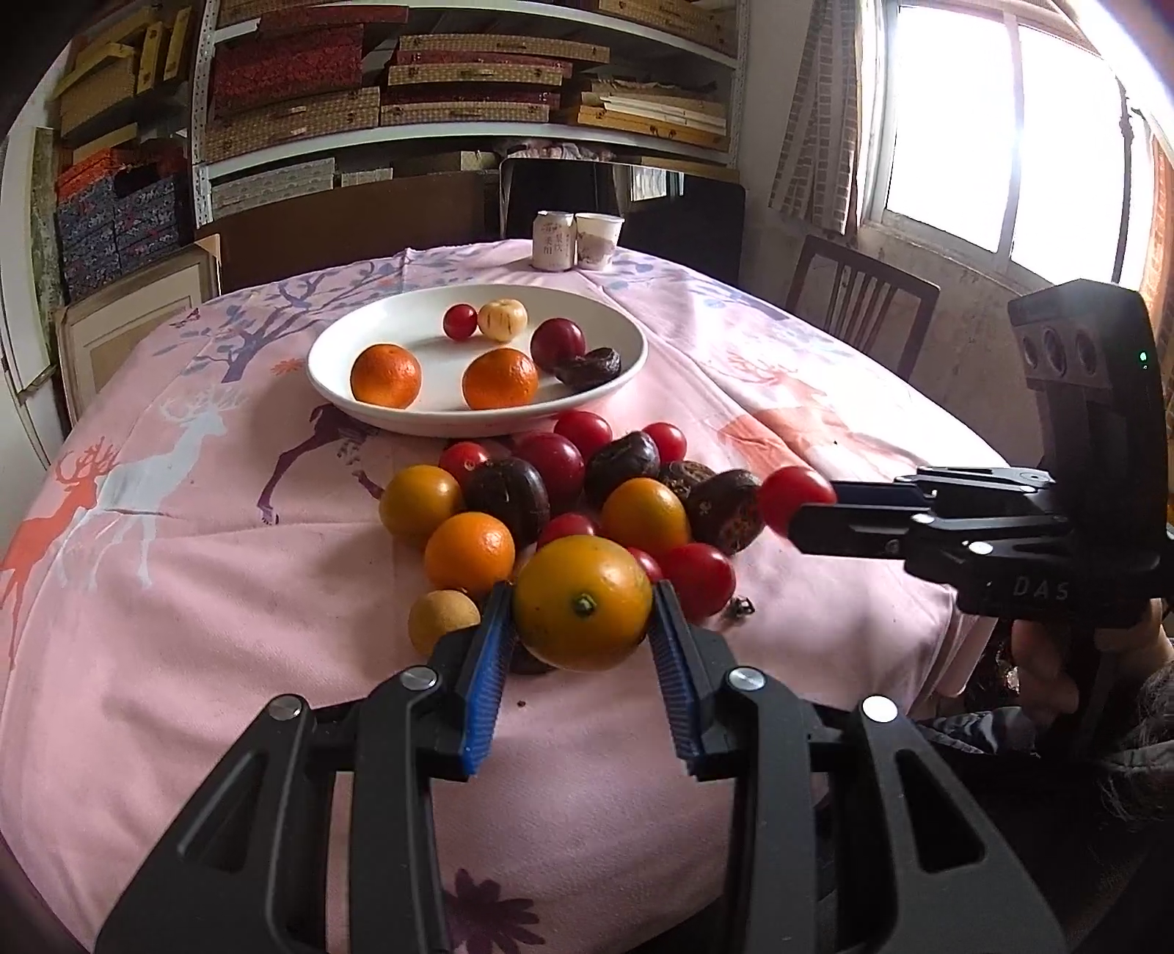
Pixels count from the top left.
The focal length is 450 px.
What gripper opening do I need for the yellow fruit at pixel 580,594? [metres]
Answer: roughly 0.033 m
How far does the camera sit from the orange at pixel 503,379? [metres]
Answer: roughly 0.253 m
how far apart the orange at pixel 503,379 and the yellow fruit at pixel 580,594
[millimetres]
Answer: roughly 181 mm
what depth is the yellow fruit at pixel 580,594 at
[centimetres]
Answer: roughly 10.1 cm
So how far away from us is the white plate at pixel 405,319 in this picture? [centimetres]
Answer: roughly 37.4 cm
